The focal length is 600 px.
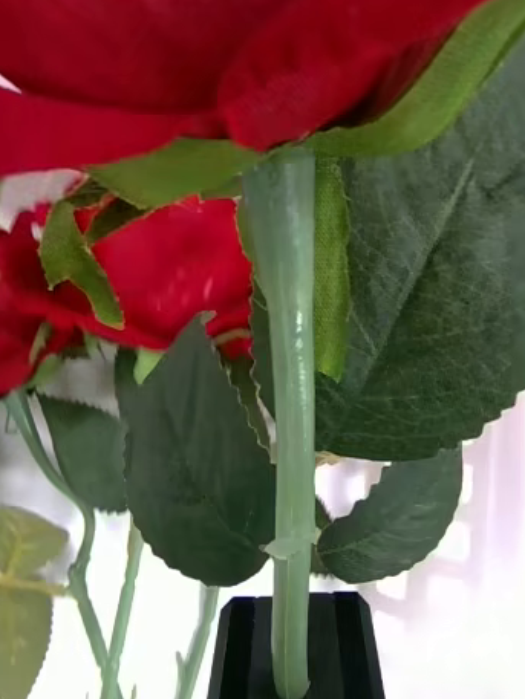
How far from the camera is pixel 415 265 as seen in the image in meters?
0.076

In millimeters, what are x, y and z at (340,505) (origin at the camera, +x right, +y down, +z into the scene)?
(41, 81, 318)

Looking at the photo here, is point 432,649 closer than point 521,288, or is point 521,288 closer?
point 521,288

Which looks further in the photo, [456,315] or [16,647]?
[16,647]

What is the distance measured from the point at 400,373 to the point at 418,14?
0.044 meters

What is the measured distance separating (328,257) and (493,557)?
0.739 feet

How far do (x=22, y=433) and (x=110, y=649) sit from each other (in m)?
0.102

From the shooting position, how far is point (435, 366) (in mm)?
80

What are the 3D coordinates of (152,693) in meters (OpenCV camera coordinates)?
(-0.048, 0.151, 0.274)

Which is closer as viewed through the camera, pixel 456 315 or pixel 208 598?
pixel 456 315

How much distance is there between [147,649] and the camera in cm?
27.6

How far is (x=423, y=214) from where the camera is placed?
75mm

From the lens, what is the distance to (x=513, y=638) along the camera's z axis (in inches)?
9.81

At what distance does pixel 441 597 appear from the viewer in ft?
0.896

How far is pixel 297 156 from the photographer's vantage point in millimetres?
74

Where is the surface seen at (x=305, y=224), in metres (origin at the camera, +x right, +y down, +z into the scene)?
(0.005, -0.016, 0.075)

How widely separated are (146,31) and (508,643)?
0.871ft

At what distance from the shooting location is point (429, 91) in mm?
66

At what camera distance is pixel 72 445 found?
0.836ft

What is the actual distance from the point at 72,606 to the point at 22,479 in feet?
0.191
